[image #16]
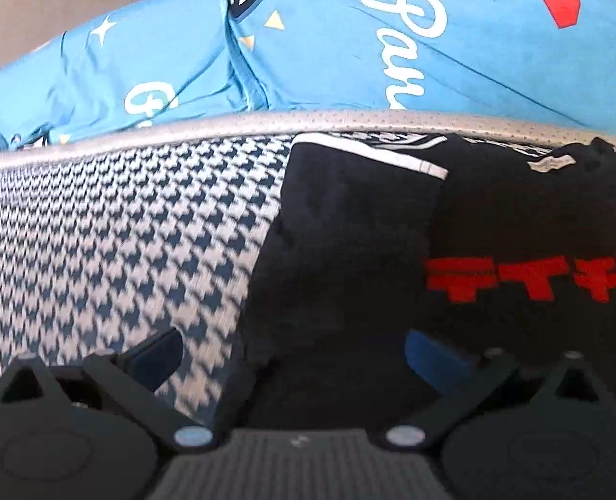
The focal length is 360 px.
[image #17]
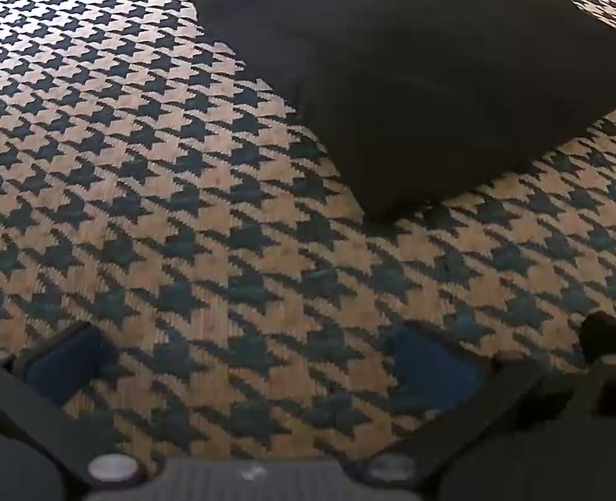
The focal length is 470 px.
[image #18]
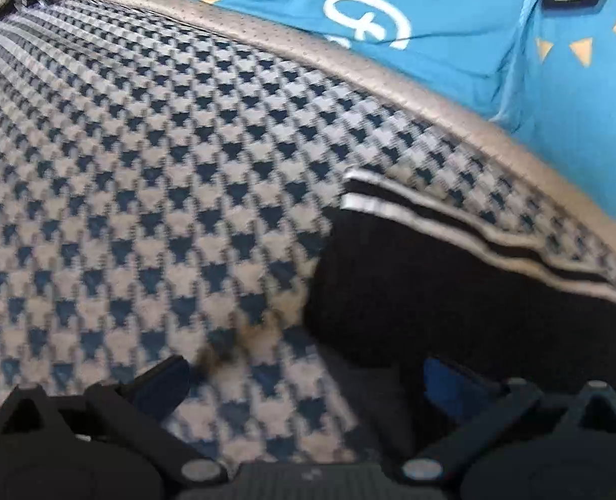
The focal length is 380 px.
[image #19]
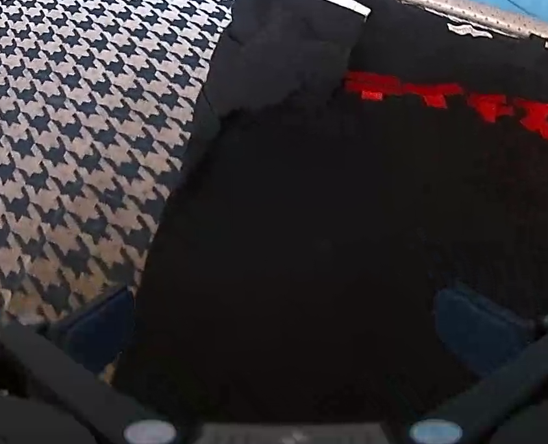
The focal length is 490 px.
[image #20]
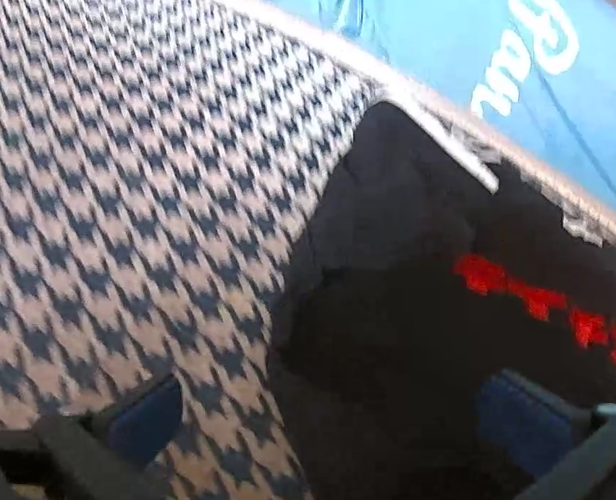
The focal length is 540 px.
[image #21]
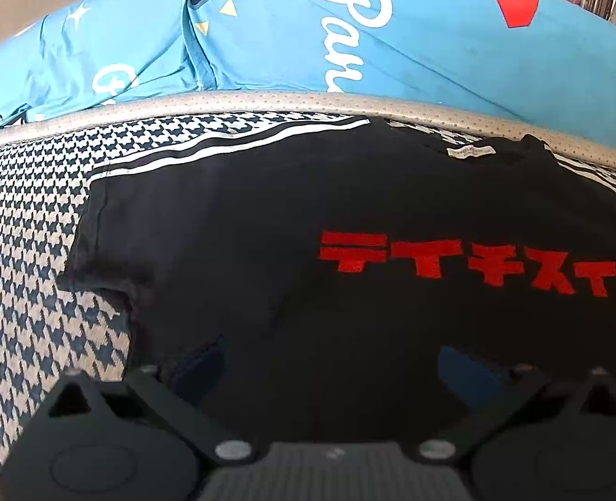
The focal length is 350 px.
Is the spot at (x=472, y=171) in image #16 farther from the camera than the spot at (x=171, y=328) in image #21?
Yes.
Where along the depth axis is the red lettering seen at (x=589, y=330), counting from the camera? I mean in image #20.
336mm.
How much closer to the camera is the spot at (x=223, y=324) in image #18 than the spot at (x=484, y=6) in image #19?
271mm.
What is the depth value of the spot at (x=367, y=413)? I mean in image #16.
142mm.
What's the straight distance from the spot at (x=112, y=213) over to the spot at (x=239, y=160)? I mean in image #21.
114mm.
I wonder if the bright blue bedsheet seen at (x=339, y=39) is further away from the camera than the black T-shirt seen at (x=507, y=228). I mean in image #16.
Yes.
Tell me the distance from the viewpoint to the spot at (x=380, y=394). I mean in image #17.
142mm.
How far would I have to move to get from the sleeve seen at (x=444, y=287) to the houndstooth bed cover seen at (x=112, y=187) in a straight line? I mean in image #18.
198mm.
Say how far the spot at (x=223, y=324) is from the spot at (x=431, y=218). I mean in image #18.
129mm.
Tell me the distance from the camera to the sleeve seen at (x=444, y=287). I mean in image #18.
187mm.
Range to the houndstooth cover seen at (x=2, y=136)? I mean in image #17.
207mm.
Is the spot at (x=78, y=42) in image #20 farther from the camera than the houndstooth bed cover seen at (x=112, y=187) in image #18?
Yes.
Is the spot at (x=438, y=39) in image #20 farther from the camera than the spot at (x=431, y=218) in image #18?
Yes.
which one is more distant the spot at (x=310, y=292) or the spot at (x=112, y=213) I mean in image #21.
The spot at (x=112, y=213).
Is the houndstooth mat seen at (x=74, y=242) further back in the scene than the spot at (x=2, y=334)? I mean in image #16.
Yes.
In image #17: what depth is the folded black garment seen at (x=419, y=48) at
213mm.
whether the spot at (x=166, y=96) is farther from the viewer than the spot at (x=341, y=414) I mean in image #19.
Yes.
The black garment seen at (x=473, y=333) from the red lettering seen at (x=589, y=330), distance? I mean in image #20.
108mm.
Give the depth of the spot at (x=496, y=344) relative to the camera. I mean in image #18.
174mm.
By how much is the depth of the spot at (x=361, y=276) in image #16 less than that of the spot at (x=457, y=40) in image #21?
86mm.
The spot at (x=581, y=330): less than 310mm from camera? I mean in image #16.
Yes.
